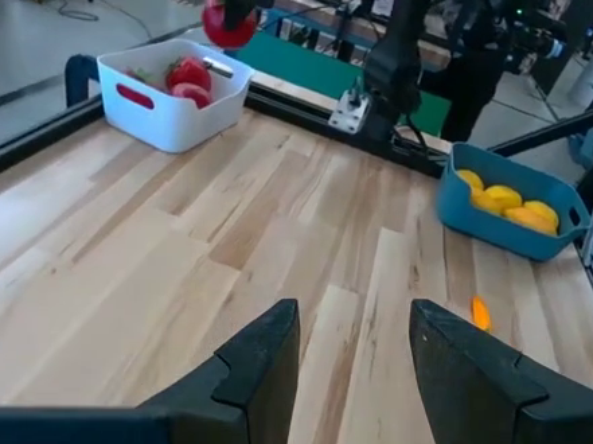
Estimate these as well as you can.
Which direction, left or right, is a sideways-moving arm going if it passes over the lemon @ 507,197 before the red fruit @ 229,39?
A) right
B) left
B
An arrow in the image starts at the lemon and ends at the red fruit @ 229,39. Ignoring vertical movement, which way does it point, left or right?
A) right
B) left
B
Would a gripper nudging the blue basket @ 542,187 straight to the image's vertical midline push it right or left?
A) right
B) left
B
